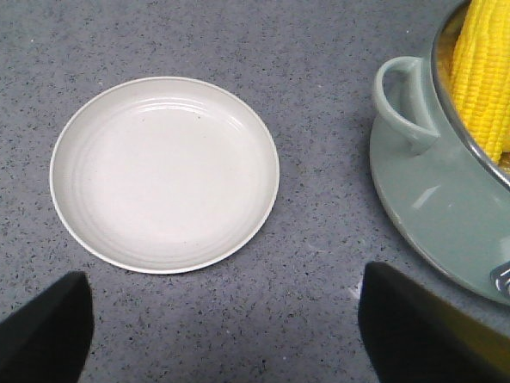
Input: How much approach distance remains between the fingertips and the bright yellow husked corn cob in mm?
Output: 209 millimeters
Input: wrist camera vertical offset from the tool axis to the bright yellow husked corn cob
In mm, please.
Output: 36 millimeters up
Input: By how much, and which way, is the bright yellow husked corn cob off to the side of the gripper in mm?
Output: 182 millimeters to the right
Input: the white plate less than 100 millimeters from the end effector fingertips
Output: No
